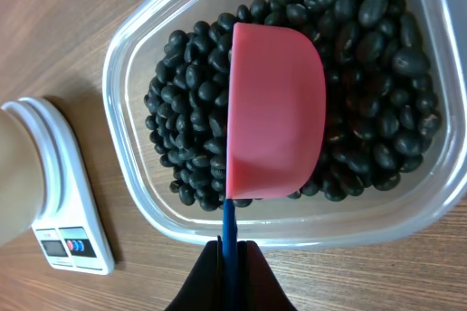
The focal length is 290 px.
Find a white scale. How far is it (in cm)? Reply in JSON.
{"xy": [68, 230], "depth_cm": 34.1}
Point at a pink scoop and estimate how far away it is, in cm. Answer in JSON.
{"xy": [261, 172], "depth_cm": 10.7}
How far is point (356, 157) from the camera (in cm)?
11.4
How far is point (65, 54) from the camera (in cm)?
31.3
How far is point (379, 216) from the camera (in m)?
0.097
